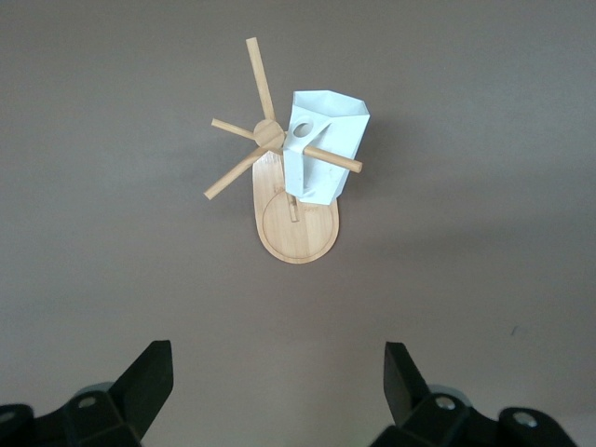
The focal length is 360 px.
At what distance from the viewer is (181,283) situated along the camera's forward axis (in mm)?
637

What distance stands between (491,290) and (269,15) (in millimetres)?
584

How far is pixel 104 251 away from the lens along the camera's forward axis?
633mm

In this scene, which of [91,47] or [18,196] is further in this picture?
[18,196]

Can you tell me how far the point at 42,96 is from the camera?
596 millimetres

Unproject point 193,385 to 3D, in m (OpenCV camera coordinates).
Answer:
(-0.200, 0.293, 0.667)

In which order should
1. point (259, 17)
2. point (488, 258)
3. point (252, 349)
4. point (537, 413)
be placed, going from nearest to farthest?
point (537, 413), point (259, 17), point (488, 258), point (252, 349)

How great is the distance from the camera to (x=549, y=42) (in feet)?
1.822

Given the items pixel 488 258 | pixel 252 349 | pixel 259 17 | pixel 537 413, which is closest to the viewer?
pixel 537 413

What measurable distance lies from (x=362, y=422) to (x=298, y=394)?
0.430 feet

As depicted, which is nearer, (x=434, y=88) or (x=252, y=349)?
(x=434, y=88)

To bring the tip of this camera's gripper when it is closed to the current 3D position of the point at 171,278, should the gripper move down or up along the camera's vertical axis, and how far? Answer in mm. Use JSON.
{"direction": "down", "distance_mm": 29}

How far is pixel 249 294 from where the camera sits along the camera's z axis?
25.03 inches

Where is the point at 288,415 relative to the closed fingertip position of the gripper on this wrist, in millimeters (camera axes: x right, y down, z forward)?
(-13, 289, 505)

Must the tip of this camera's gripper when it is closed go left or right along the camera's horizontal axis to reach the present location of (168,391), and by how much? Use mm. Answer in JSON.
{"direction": "left", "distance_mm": 44}

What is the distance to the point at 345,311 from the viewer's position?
634 millimetres

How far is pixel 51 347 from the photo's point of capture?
66.5cm

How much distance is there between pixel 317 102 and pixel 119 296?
0.511 meters

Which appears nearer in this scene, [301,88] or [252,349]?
[301,88]

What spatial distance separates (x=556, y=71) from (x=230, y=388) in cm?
76.7

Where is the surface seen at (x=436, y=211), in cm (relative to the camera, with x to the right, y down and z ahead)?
(22.6, -2.6, 60.1)

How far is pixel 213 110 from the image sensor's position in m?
0.590

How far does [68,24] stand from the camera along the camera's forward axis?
57.8 cm

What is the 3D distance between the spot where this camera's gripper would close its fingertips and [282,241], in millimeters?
447

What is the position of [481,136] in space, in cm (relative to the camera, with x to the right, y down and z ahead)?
(29.3, -14.7, 58.0)

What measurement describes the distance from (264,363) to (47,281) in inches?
16.56

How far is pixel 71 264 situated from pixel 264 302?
1.157 feet
